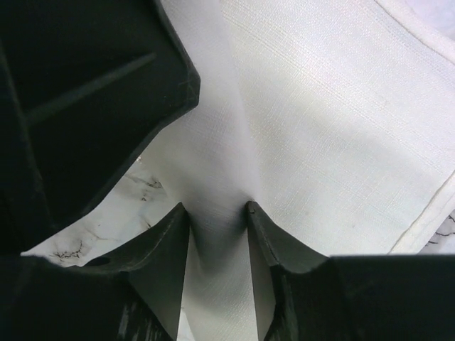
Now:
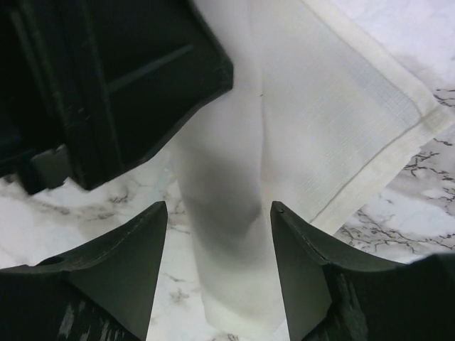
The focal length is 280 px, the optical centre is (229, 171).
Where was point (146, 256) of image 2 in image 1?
on the gripper
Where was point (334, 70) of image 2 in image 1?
[320, 135]
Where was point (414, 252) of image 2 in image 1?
hidden
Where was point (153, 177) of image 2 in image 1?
[116, 230]
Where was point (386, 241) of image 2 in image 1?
hidden
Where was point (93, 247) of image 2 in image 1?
on the gripper
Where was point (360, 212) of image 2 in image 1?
hidden
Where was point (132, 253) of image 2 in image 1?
on the gripper
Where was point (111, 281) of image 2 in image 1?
on the gripper
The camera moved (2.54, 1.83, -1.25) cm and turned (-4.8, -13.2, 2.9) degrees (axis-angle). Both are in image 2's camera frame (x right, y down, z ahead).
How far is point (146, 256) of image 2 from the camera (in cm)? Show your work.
Match in image 1: it moves with the camera, so can't triangulate
Estimated depth ≈ 11.1 cm
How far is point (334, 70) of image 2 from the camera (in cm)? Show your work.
Match in image 1: (320, 135)
Lens distortion: small
With the camera's turn undone = (320, 135) rotated by (4.8, 13.2, -2.9) degrees = (398, 98)
Parallax in x = 398 - 334 = 64 px
Pixels from centre = 398 - 229 = 169 px
Depth = (focal length · move right - pixels from centre · move ahead) / parallax = (280 · 2.54 - 169 · (-1.25)) / 64 = (711.2 - (-211.25)) / 64 = 922.45 / 64 = 14.4 cm
